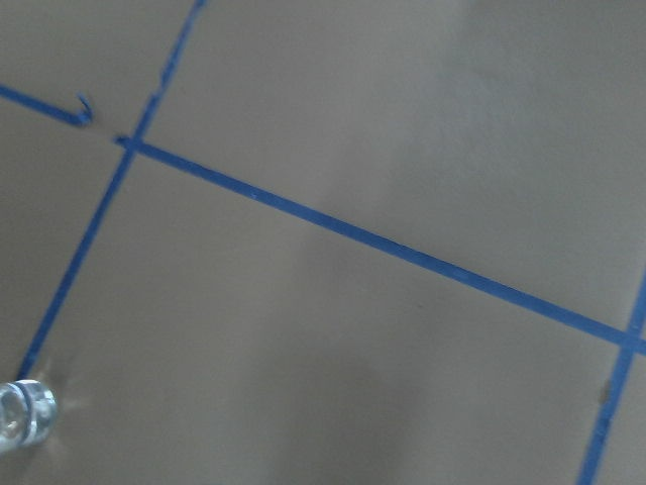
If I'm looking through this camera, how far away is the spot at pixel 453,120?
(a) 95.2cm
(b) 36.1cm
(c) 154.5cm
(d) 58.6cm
b
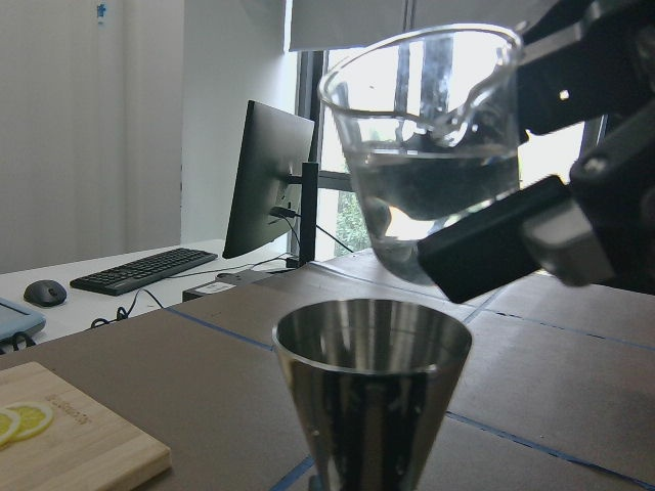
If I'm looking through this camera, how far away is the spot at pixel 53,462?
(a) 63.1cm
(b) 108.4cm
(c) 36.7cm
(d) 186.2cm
c
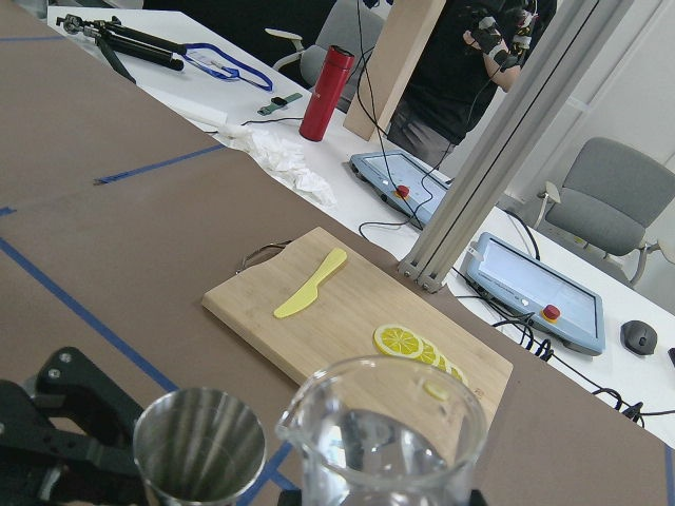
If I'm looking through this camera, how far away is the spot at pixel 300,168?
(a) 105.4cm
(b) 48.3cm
a
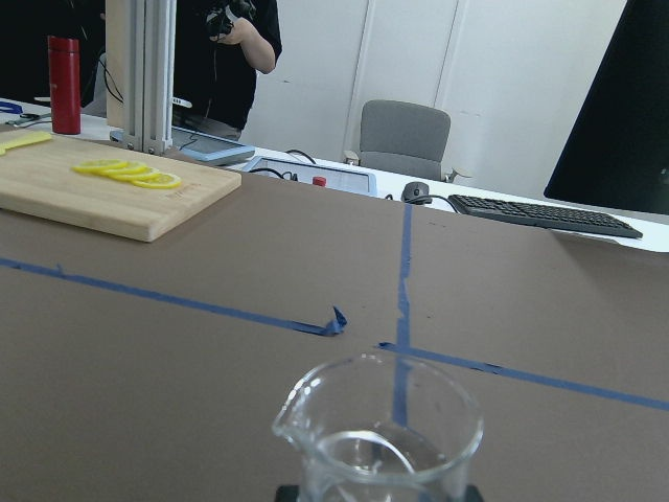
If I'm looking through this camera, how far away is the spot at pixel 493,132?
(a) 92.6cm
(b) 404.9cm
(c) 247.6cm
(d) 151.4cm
c
